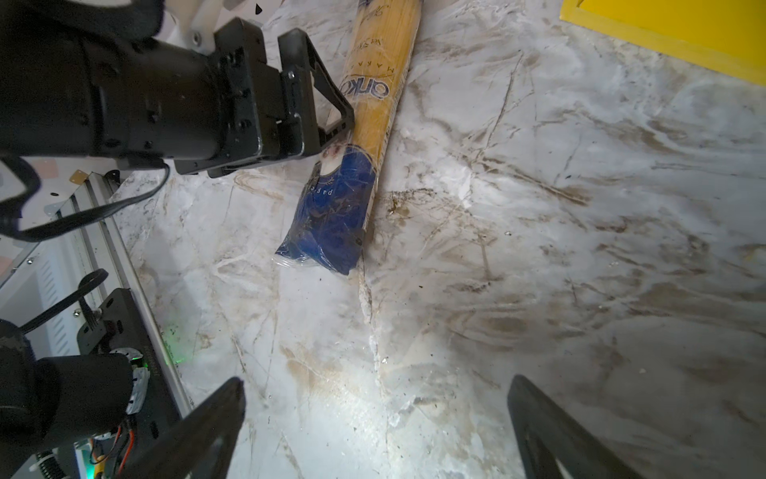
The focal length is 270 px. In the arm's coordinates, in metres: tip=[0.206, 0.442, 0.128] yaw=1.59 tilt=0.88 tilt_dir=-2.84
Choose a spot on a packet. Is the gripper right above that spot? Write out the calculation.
Packet: at (331, 212)
Spot straight below the gripper: (423, 368)
Gap right in the picture ≈ -0.058 m
Gap up in the picture ≈ 0.105 m
Picture right, in the arm's axes = (cos(yaw), sin(yaw)) = (cos(1.59), sin(1.59)) = (-0.019, 1.000)
Picture up, in the arm's axes = (-sin(yaw), cos(yaw)) = (-1.000, -0.019)
Move = gap right · picture right + gap up · picture up = -0.058 · (-0.019, 1.000) + 0.105 · (-1.000, -0.019) = (-0.104, -0.060) m
Target = tip + move = (0.206, 0.442) + (-0.104, -0.060) = (0.102, 0.382) m
Length of the move = √((-0.104)² + (-0.060)²) = 0.120 m
Lined up (within 0.02 m)? 0.120 ≥ 0.02, so no
